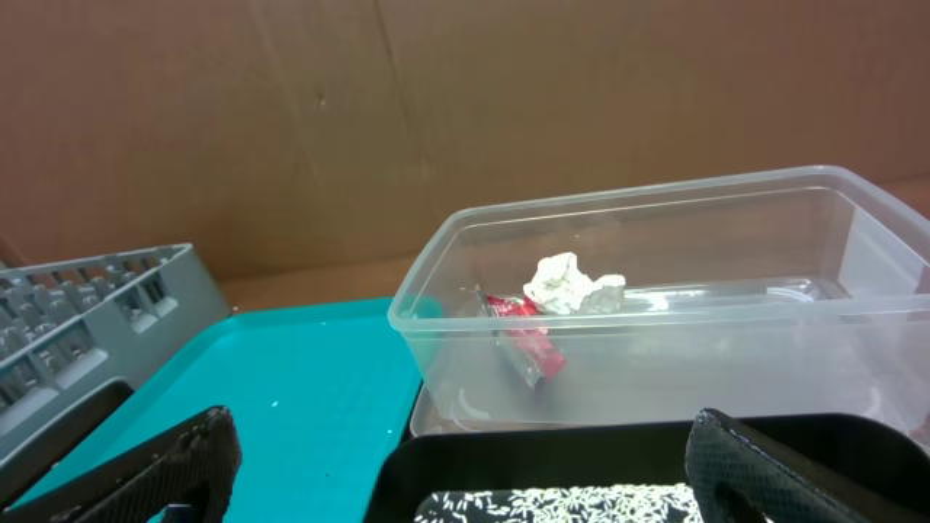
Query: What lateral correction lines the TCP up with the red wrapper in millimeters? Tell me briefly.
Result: From here, 41 mm right.
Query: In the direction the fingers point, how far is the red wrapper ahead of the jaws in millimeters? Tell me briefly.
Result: Still 163 mm.
